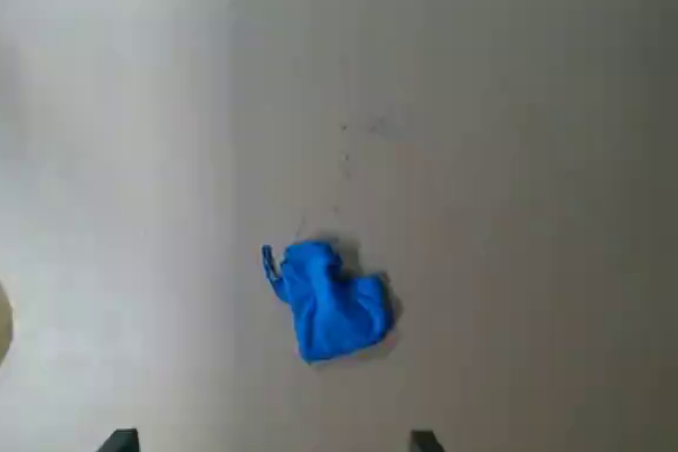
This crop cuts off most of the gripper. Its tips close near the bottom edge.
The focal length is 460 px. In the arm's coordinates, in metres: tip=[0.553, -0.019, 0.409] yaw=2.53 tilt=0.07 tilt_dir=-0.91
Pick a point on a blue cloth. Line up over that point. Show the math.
Blue cloth: at (341, 314)
Where the gripper would land: (318, 291)
Error right in the picture ≈ 0.027 m
Error up in the picture ≈ -0.028 m
Picture right, in the arm's axes = (cos(yaw), sin(yaw)) = (cos(2.53), sin(2.53)) = (-0.819, 0.574)
Picture up, in the arm's axes = (-sin(yaw), cos(yaw)) = (-0.574, -0.819)
Move = error right * picture right + error up * picture up = 0.027 * (-0.819, 0.574) + (-0.028) * (-0.574, -0.819) = (-0.006, 0.038) m
New position = tip + move = (0.553, -0.019) + (-0.006, 0.038) = (0.547, 0.019) m
Length of the move = sqrt((-0.006)^2 + 0.038^2) = 0.038 m
Lined up already (within 0.02 m)? 0.038 >= 0.02, so no
